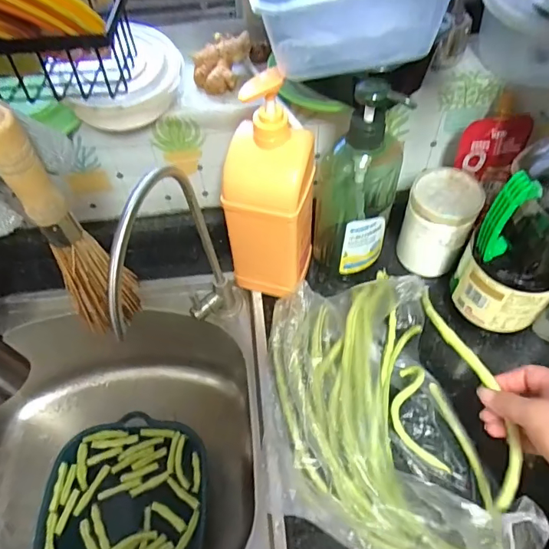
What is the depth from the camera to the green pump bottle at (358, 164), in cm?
53.3
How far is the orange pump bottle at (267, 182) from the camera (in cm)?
52.7
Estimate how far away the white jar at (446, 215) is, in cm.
60.6
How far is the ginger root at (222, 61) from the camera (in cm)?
54.0
